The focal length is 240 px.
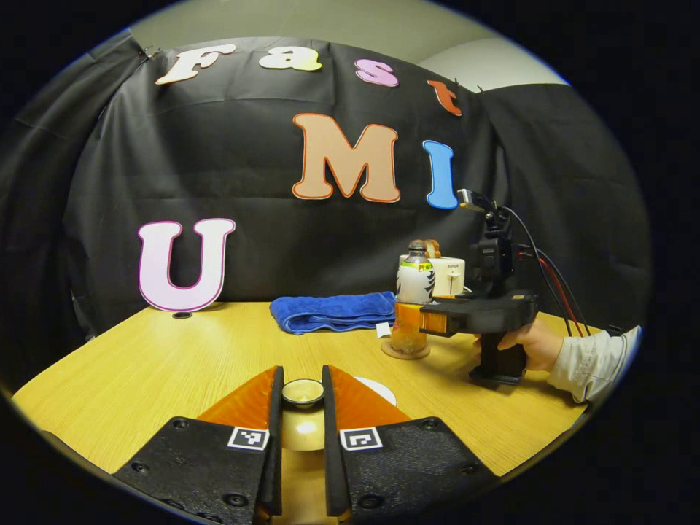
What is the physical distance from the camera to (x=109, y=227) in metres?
0.412

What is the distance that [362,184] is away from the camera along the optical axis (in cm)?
72.3

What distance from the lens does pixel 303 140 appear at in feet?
2.097

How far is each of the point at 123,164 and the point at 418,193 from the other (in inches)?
40.63

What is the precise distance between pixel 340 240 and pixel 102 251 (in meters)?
0.771

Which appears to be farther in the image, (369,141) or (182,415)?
(369,141)

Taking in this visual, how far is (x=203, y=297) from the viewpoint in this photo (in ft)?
1.801

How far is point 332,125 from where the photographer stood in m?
0.655

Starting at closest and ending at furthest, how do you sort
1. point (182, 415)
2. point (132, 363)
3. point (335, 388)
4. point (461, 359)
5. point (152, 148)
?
point (335, 388) < point (182, 415) < point (132, 363) < point (461, 359) < point (152, 148)

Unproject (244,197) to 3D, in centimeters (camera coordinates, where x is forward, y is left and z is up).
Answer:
(61.2, 30.1, 22.1)

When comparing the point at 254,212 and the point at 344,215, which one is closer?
the point at 254,212

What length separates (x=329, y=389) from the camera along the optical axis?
4.51 inches

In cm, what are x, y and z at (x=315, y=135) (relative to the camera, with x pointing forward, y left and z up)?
(64.1, 8.8, 45.9)

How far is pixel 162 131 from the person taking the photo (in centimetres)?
46.4

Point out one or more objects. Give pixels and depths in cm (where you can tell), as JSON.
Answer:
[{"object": "small round knobbed teacup lid", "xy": [302, 392]}, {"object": "wooden table", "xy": [144, 364], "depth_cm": 22.6}]

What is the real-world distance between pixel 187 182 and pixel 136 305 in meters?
0.470

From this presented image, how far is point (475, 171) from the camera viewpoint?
0.866 meters

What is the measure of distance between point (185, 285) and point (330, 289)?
0.462m
